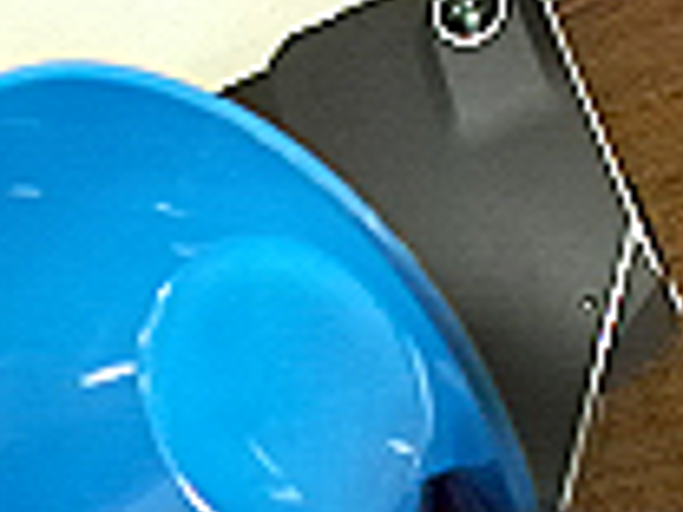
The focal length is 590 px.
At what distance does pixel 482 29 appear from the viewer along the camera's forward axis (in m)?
0.433

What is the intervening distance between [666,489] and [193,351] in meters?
0.497

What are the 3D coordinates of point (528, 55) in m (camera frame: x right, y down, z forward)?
(0.138, -0.148, 0.424)

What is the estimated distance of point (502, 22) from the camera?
431mm

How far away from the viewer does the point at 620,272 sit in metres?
0.376

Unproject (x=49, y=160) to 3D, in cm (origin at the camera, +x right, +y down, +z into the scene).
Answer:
(-7.2, -2.4, 15.1)

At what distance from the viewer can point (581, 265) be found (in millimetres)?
388

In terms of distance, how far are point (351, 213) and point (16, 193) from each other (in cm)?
9.5

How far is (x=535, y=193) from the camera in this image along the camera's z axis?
0.409 m

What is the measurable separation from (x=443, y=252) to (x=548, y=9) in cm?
19.7

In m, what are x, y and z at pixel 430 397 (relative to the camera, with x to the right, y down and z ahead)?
(0.023, 0.036, 0.151)

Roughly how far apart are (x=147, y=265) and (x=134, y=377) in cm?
3.9

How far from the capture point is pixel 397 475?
0.161 m

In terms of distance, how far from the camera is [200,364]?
7.45 inches

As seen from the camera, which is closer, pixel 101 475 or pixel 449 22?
pixel 101 475

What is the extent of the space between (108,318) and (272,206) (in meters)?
0.071

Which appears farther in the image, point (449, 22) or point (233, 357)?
point (449, 22)

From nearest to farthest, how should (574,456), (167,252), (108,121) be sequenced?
(108,121) → (167,252) → (574,456)

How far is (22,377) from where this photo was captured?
183 mm

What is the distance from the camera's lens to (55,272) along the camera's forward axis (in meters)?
0.176

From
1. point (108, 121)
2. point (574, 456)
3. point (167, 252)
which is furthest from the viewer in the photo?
point (574, 456)

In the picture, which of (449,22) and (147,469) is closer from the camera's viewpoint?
(147,469)

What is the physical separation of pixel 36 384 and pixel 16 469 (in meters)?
0.024
